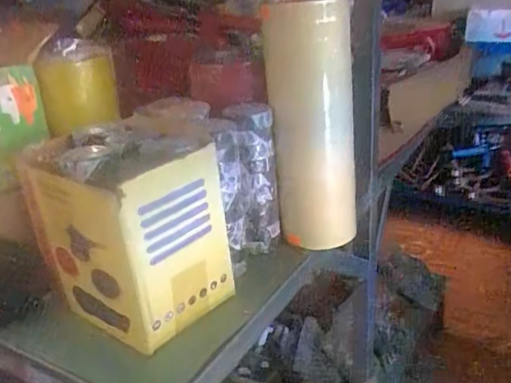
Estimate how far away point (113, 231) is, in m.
0.46
